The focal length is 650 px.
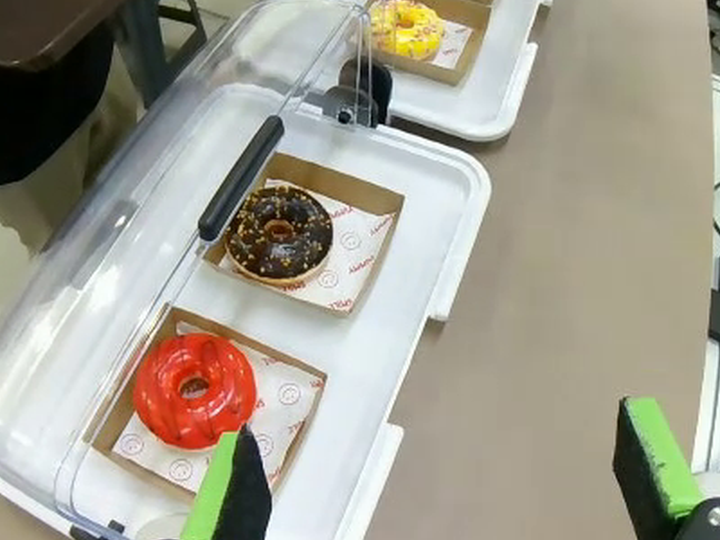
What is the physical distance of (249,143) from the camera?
0.38 meters

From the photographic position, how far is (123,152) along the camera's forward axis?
431 millimetres

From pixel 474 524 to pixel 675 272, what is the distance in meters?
0.32

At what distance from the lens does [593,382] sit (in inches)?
20.88

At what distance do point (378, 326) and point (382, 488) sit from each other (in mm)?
140

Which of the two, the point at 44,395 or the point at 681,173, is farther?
the point at 681,173

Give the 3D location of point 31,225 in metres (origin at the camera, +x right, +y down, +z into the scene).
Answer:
(-0.518, -0.065, 0.941)

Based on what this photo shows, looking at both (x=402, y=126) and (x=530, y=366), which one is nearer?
(x=530, y=366)

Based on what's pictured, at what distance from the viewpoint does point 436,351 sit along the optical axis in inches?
21.13

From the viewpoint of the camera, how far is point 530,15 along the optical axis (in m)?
0.77

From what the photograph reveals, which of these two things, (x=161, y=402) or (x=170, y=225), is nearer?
(x=170, y=225)

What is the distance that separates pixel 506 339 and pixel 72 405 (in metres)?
0.36

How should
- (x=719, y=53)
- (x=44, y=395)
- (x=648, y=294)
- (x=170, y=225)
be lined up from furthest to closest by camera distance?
(x=719, y=53) > (x=648, y=294) > (x=170, y=225) > (x=44, y=395)

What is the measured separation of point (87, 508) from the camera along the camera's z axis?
0.43 meters

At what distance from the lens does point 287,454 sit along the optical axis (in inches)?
18.59

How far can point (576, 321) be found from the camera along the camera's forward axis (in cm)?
55.9

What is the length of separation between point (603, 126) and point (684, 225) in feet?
0.48

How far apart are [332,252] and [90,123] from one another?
54.0cm

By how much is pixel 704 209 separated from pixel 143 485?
60.8 centimetres

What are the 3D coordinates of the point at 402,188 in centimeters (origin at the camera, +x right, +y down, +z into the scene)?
(4.0, -7.7, 61.2)

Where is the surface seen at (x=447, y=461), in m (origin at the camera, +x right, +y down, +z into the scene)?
(0.067, 0.149, 0.490)

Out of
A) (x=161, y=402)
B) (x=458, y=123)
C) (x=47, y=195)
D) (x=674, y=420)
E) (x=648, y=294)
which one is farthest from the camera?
(x=47, y=195)

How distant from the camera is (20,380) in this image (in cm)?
32.6
